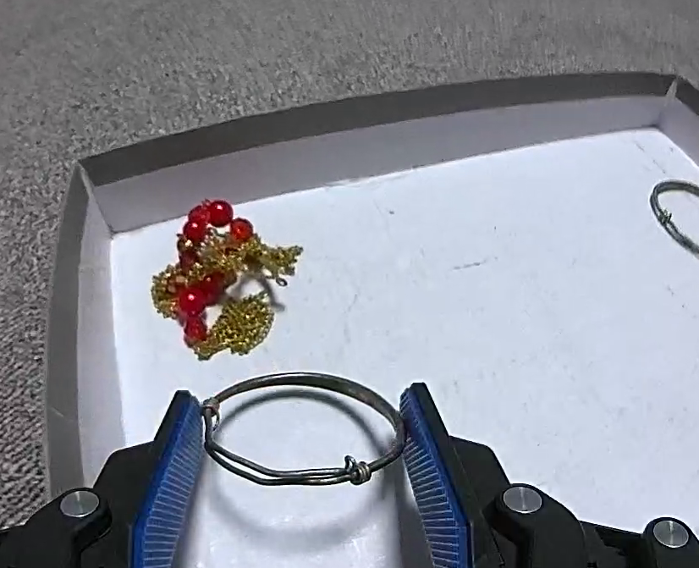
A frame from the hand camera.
| the spot at (608, 471) depth from viewpoint | 13.1 centimeters |
| measured depth of the spot at (25, 340) | 14.7 centimeters |
| the spot at (310, 139) distance from lens | 18.6 centimeters |
| proximity winner the spot at (656, 411) vs the spot at (582, 316) | the spot at (656, 411) |
| the spot at (149, 528) camera range | 7.2 centimeters |
| depth at the spot at (426, 258) | 18.0 centimeters |
| 3D dist the spot at (310, 139) to the spot at (582, 316) | 11.5 centimeters |
| estimated 3D distance, the spot at (426, 258) to the spot at (656, 411) | 9.5 centimeters |
